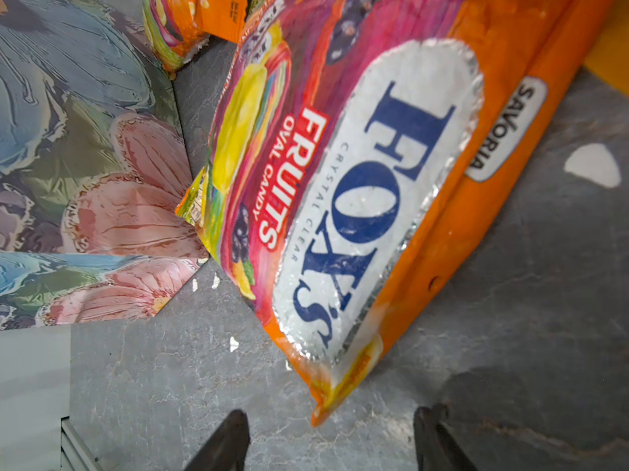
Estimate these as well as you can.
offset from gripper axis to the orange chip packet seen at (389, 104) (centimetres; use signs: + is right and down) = 1.7, -8.6
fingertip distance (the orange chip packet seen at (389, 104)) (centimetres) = 9.2
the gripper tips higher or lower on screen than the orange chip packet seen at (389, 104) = lower
